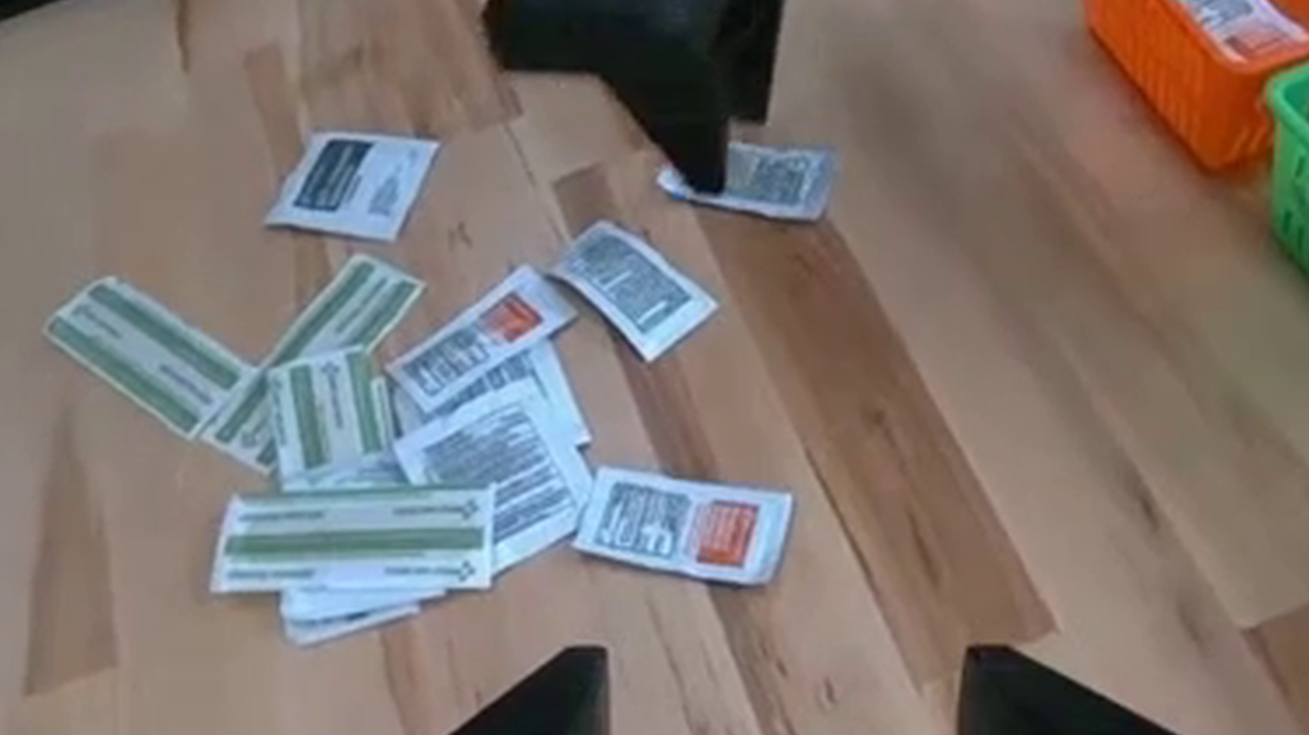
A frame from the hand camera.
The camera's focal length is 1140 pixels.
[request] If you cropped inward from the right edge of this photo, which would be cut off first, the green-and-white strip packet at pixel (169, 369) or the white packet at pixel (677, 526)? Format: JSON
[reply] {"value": "the white packet"}
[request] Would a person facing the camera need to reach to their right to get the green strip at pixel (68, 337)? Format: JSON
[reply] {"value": "yes"}
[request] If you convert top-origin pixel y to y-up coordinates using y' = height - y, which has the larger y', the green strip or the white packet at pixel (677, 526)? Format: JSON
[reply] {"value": "the green strip"}
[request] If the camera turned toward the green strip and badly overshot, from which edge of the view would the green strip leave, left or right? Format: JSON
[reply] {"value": "right"}
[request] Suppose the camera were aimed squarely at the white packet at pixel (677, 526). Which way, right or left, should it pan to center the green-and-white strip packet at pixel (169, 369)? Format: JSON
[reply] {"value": "left"}
